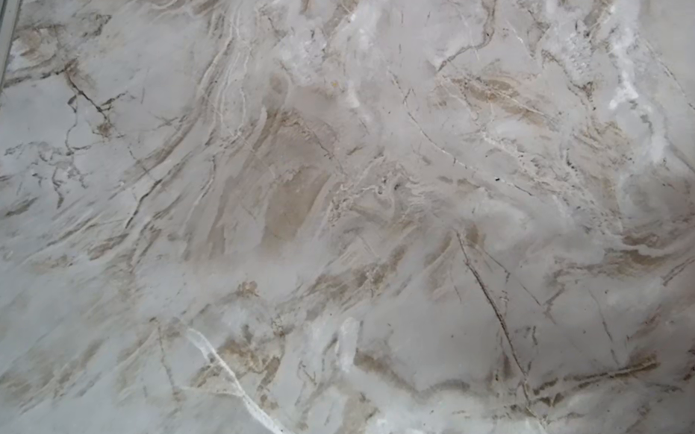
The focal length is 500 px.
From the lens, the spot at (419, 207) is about 34 centimetres away.
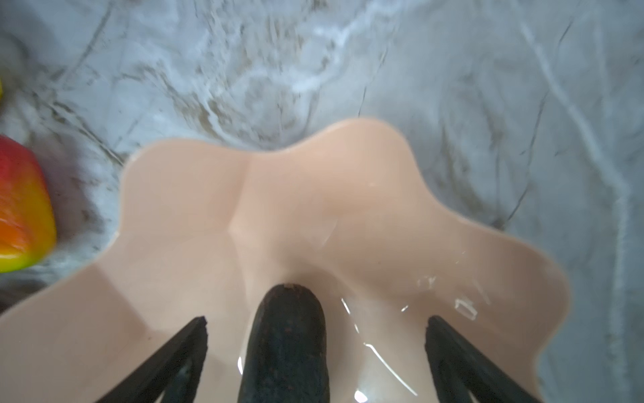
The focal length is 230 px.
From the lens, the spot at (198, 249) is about 13 centimetres away.
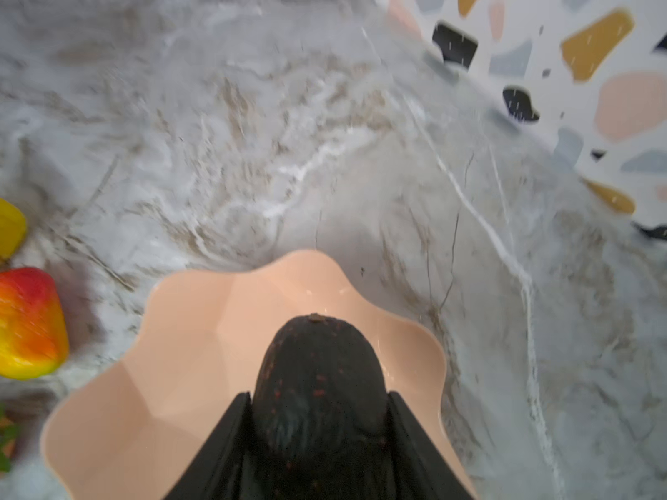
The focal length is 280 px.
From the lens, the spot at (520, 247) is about 29 centimetres away.
